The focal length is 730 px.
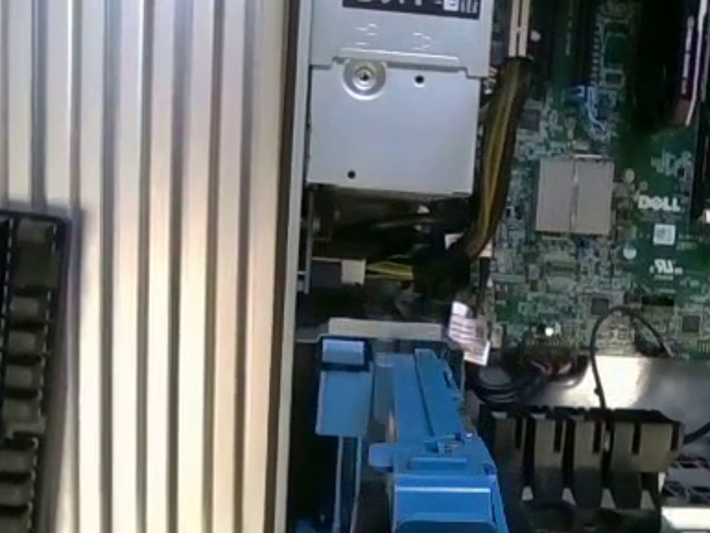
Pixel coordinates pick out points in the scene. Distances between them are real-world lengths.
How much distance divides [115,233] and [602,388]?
1.022ft

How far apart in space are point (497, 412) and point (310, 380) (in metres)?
0.118

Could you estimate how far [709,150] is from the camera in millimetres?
417

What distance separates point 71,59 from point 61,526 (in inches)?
11.14

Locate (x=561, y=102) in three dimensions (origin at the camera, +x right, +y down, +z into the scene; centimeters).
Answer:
(12.1, -9.5, 42.1)

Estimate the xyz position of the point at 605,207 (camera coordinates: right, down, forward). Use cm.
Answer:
(14.5, -3.4, 41.6)

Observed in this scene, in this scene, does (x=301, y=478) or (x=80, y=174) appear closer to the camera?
(x=301, y=478)

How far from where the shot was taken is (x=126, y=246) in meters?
0.440

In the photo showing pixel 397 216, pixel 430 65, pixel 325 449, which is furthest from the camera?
pixel 397 216

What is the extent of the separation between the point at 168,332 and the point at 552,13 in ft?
0.964

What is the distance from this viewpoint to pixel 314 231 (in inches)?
11.91

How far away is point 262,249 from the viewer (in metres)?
0.442

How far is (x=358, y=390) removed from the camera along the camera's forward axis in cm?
28.8

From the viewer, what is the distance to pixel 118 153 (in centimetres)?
43.7

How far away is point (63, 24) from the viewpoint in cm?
43.0

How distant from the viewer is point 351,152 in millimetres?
272

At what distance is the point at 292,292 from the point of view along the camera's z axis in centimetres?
27.1

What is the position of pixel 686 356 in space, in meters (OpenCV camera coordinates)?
(0.204, 0.056, 0.435)

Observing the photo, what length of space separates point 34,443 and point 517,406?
275 mm

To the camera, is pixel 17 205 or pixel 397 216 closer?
pixel 397 216

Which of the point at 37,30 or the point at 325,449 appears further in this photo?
the point at 37,30

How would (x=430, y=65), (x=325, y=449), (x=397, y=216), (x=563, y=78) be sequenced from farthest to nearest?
1. (x=563, y=78)
2. (x=397, y=216)
3. (x=325, y=449)
4. (x=430, y=65)

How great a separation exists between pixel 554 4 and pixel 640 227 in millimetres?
139
